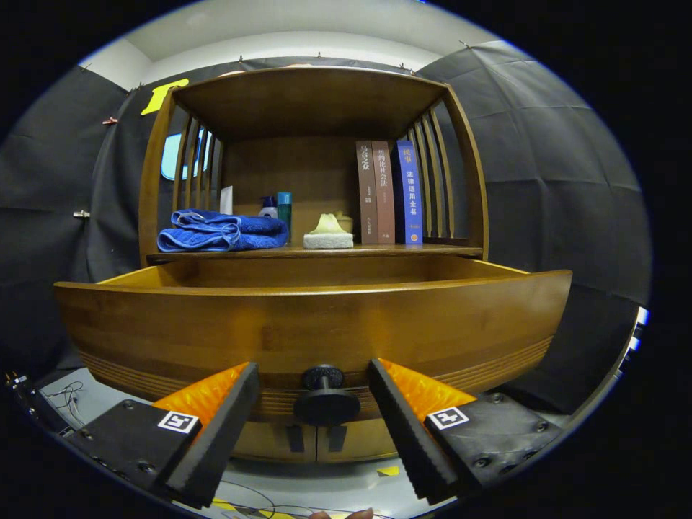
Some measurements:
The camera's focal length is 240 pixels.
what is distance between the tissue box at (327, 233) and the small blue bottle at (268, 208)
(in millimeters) 309 mm
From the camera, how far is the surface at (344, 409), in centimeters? 10.5 cm
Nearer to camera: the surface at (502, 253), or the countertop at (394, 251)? the countertop at (394, 251)
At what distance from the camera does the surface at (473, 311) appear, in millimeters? 150 mm
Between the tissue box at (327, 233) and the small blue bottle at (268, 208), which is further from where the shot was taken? the small blue bottle
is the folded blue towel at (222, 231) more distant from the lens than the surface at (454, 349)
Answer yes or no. yes
